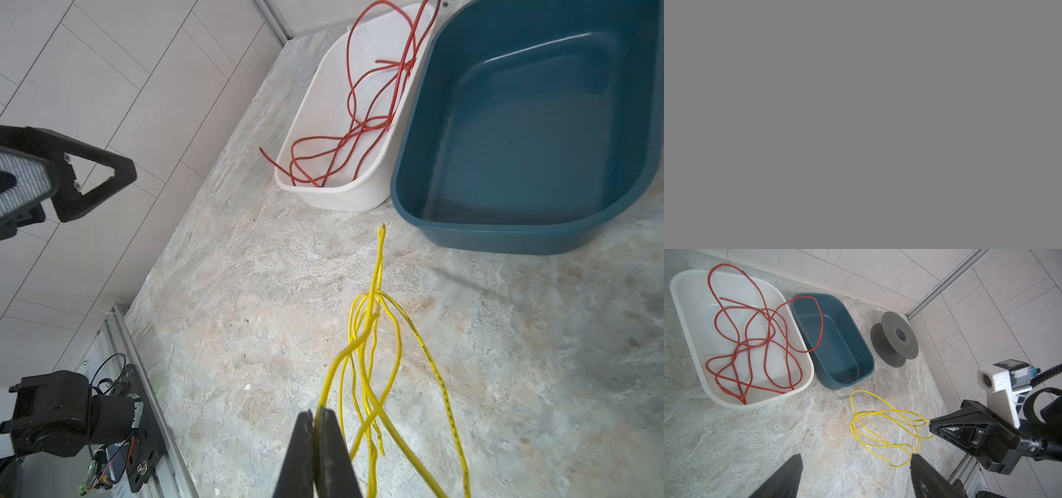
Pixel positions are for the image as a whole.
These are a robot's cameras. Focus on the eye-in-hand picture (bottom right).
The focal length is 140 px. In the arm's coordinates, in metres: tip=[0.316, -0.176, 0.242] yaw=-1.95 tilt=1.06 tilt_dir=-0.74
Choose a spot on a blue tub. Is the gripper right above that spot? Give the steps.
Blue tub: at (836, 346)
Spot straight below the gripper: (790, 462)
Offset right in the image ≈ 0.069 m
Offset up in the image ≈ 0.291 m
Image right, in the arm's axes = (cos(yaw), sin(yaw)) = (cos(-1.95), sin(-1.95)) = (-0.370, -0.929)
Image up, in the arm's axes = (-sin(yaw), cos(yaw)) = (0.929, -0.370)
Move = offset right × image right + offset up × image up = 0.069 × (-0.370, -0.929) + 0.291 × (0.929, -0.370) = (0.245, -0.172) m
New position = tip + move = (0.316, -0.176) + (0.245, -0.172) = (0.561, -0.348) m
Length of the move = √(0.245² + (-0.172)²) = 0.299 m
Lined up (within 0.02 m)? 0.299 ≥ 0.02, so no
